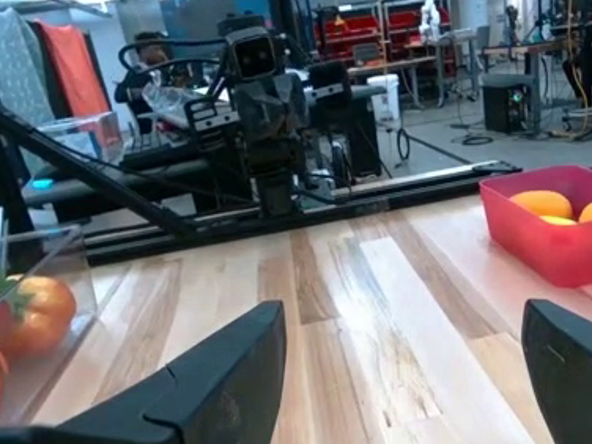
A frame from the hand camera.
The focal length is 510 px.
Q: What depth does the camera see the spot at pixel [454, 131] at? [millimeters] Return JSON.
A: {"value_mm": 4923}
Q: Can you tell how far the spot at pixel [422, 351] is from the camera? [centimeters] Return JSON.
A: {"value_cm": 40.8}
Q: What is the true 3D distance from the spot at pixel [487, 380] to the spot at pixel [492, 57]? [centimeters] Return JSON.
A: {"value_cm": 511.7}
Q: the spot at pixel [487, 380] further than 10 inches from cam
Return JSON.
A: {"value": true}
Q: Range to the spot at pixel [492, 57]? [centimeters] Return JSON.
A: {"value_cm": 484.0}
